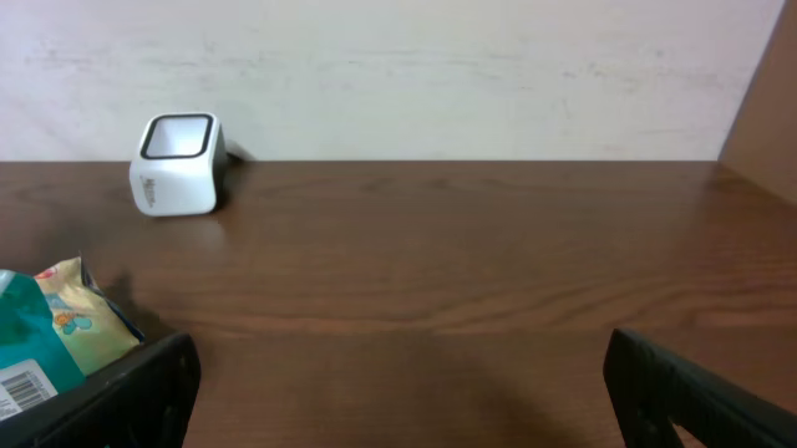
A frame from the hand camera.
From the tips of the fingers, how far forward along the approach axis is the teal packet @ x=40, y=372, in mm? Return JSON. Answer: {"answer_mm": 66}
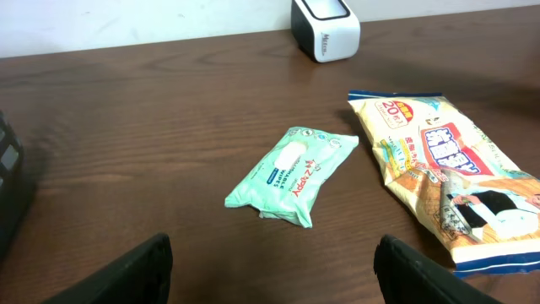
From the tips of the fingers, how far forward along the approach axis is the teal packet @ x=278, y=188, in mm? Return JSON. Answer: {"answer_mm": 134}
